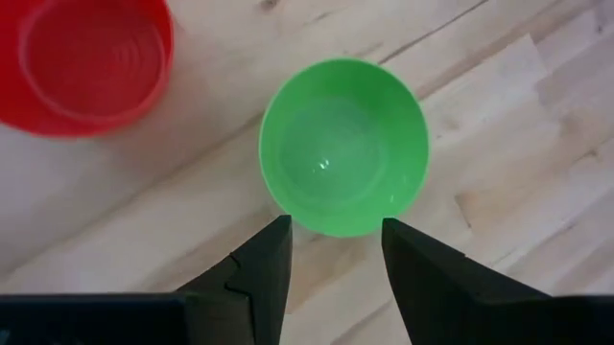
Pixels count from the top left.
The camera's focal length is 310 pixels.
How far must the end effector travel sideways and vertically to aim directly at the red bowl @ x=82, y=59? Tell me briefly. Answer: 17 cm to the left and 6 cm up, roughly.
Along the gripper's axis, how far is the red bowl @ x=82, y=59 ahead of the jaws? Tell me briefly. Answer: Still 13 cm.
